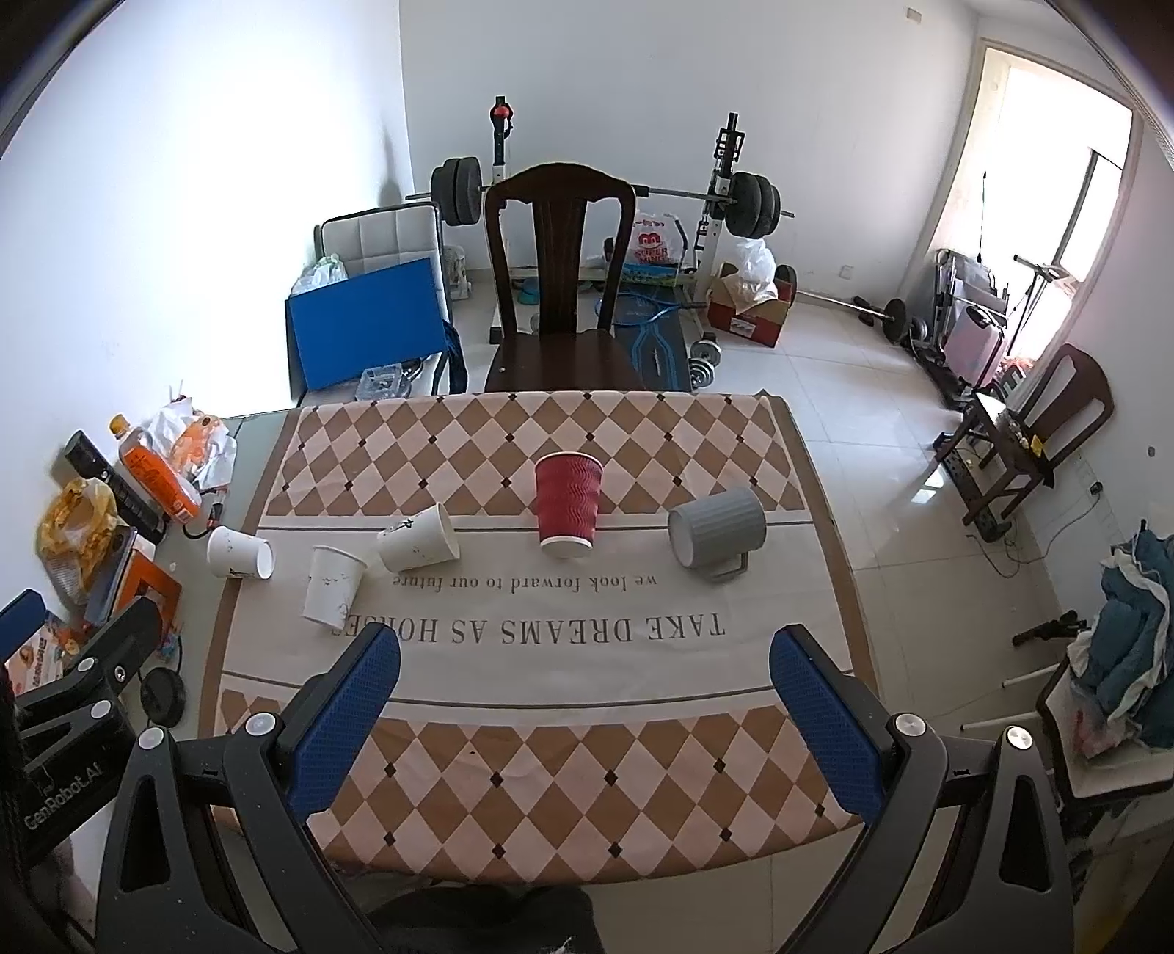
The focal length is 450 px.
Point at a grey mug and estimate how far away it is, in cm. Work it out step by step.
Pixel: (716, 529)
Endpoints: (673, 551), (766, 523)
Apparent span = √((766 − 673)² + (551 − 523)²) = 97 px
True span ≈ 12.2 cm
Distance from the camera = focal length × true span ÷ apparent span = 450 × 12.2 ÷ 97 = 56.6 cm
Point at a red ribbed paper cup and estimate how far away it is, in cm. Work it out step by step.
Pixel: (567, 501)
Endpoints: (565, 556), (569, 451)
Apparent span = √((569 − 565)² + (556 − 451)²) = 105 px
True span ≈ 12.8 cm
Distance from the camera = focal length × true span ÷ apparent span = 450 × 12.8 ÷ 105 = 54.9 cm
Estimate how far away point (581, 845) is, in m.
0.377
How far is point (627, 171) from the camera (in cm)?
184.6
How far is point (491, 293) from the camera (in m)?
2.285
